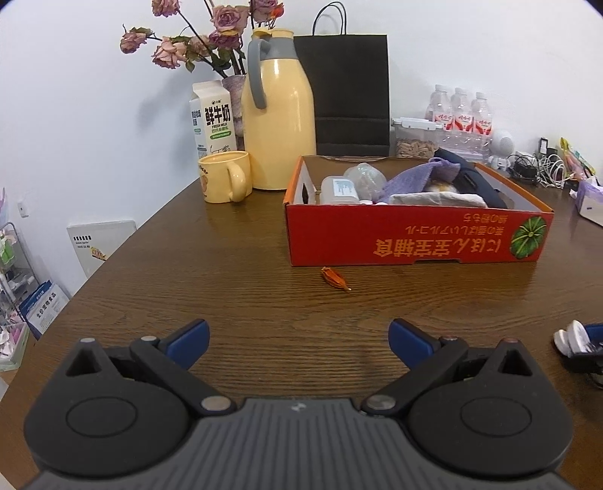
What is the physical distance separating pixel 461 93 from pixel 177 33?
0.800 m

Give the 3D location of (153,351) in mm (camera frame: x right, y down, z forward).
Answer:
(-48, 33, 80)

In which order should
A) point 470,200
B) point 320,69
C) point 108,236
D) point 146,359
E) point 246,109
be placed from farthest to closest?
1. point 108,236
2. point 320,69
3. point 246,109
4. point 470,200
5. point 146,359

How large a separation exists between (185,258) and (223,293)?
98mm

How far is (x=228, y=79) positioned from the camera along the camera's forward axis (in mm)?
533

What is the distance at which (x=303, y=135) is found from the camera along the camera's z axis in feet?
1.601

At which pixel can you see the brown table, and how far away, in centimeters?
(245, 264), 31.2 centimeters

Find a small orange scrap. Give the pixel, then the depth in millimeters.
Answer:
(335, 279), 261 millimeters

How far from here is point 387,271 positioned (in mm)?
282

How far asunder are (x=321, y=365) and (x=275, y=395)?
4.0 cm

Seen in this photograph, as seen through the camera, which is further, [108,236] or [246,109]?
[108,236]

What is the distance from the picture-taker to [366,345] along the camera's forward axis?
0.670 ft

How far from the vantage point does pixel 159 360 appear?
0.076 metres

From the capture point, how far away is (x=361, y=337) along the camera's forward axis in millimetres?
212

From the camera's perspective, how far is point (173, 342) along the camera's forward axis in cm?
10.3

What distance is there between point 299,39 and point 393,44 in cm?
25.5

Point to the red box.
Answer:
[415,238]

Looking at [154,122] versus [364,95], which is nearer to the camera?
[364,95]

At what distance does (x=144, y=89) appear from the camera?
64.9cm

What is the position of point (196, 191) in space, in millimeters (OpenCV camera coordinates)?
(-220, -128, 562)
